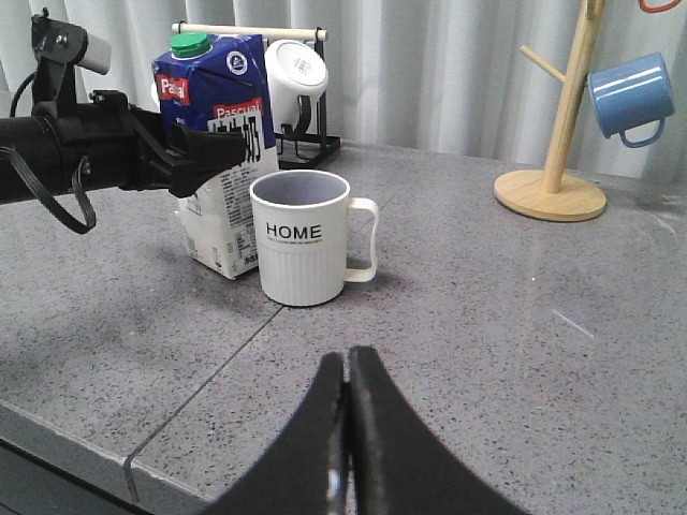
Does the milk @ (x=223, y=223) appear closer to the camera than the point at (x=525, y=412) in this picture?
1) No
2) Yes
1
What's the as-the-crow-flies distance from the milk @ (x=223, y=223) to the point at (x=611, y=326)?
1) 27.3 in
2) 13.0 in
2
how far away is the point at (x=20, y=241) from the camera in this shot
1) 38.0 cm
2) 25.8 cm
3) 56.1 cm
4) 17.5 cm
3
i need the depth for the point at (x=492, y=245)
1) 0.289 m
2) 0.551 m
2
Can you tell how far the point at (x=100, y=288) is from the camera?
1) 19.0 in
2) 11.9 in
1
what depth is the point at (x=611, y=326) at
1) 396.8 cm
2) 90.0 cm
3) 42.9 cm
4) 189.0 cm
3
